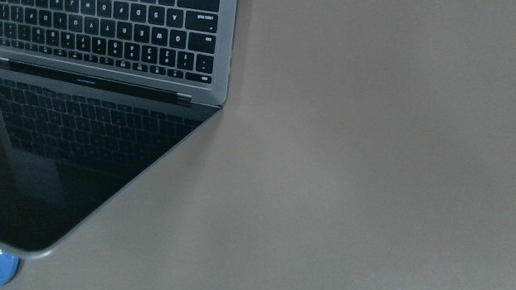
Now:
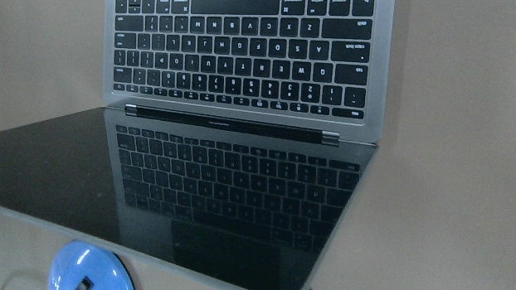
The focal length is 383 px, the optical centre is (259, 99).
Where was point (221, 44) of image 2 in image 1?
[87, 4]
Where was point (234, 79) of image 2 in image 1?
[99, 40]
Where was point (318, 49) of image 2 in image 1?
[174, 17]
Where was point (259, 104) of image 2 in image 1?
[122, 65]
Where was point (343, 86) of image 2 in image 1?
[195, 53]
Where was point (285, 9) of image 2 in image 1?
out of view
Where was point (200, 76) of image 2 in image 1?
[68, 35]
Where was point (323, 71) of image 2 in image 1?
[178, 38]
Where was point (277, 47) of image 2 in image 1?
[138, 12]
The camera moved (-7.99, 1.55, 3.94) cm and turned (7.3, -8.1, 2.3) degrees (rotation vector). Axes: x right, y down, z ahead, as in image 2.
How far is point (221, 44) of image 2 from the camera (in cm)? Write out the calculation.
Same point in image 1: (87, 4)
Lens distortion: small
With the camera's turn undone = (87, 4) rotated by (-7.3, 8.1, -2.3) degrees = (149, 63)
Parallax in x = 149 - 221 = -72 px
Pixels from centre = 149 - 259 = -110 px
Depth = (focal length · move right - pixels from centre · move ahead) / parallax = (383 · (-7.99) - (-110) · 3.94) / (-72) = (-3060.17 - (-433.4)) / (-72) = -2626.77 / (-72) = 36.5 cm
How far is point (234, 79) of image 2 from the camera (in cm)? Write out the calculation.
Same point in image 1: (99, 40)
Lens distortion: small
With the camera's turn undone = (99, 40) rotated by (-7.3, 8.1, -2.3) degrees = (160, 96)
Parallax in x = 160 - 234 = -74 px
Pixels from centre = 160 - 259 = -99 px
Depth = (focal length · move right - pixels from centre · move ahead) / parallax = (383 · (-7.99) - (-99) · 3.94) / (-74) = (-3060.17 - (-390.06)) / (-74) = -2670.11 / (-74) = 36.1 cm
